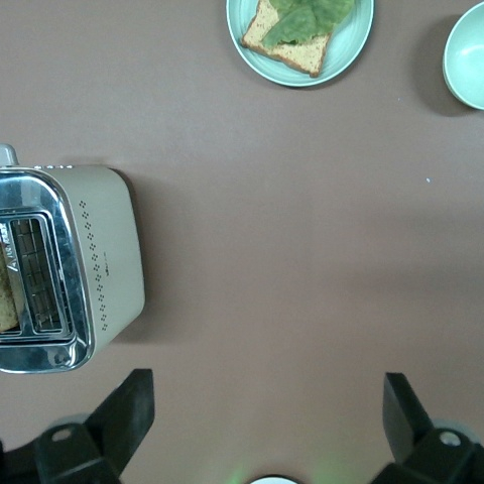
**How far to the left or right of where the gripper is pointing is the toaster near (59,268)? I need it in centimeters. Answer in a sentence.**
The sideways correction needed to align the end effector with the toaster near (59,268) is 26.2 centimeters left.

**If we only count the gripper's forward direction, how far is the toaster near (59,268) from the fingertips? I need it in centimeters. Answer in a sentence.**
The toaster near (59,268) lies ahead of the gripper tips, along the gripper axis, by 28.9 centimeters.

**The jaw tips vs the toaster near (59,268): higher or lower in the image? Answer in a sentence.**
The jaw tips are lower in the image.

